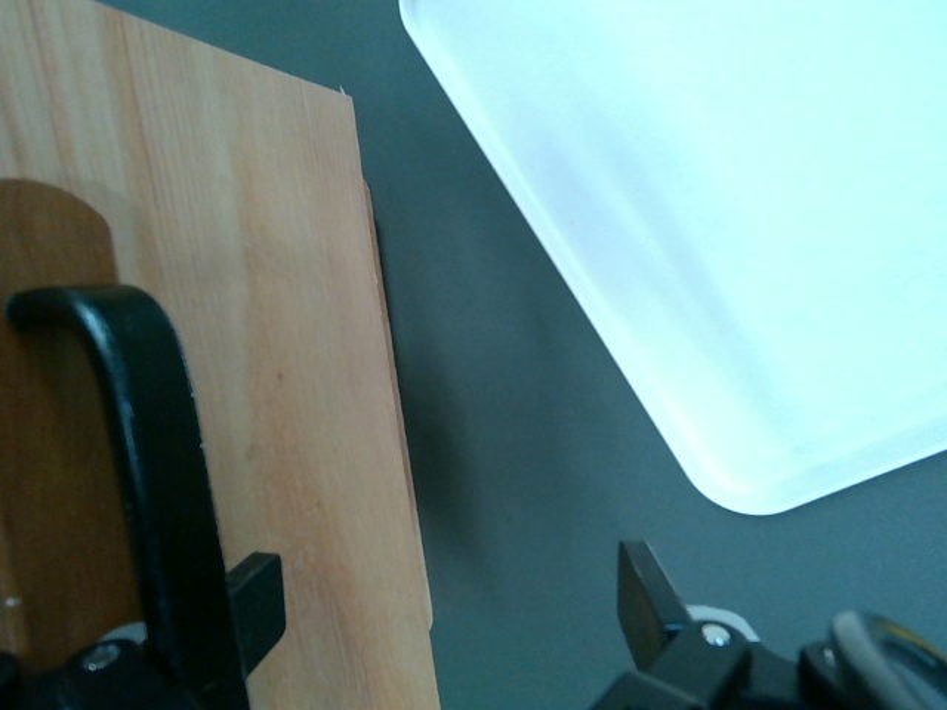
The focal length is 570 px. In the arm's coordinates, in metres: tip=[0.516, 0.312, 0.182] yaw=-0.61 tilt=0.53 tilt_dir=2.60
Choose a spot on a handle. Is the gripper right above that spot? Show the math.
Handle: at (141, 445)
Going straight down, the gripper lands at: (639, 399)
Gap right in the image ≈ -0.012 m
Gap up in the image ≈ 0.049 m, after correcting for the viewing angle (in raw pixels, the point is below the landing spot)
Image right, in the arm's axes = (cos(yaw), sin(yaw)) = (cos(-0.61), sin(-0.61)) = (0.820, -0.573)
Image up, in the arm's axes = (-sin(yaw), cos(yaw)) = (0.573, 0.820)
Move = gap right × image right + gap up × image up = -0.012 × (0.820, -0.573) + 0.049 × (0.573, 0.820) = (0.018, 0.047) m
Target = tip + move = (0.516, 0.312) + (0.018, 0.047) = (0.534, 0.359) m
Distance to move = √(0.018² + 0.047²) = 0.050 m
Lined up (within 0.02 m)? 0.050 ≥ 0.02, so no
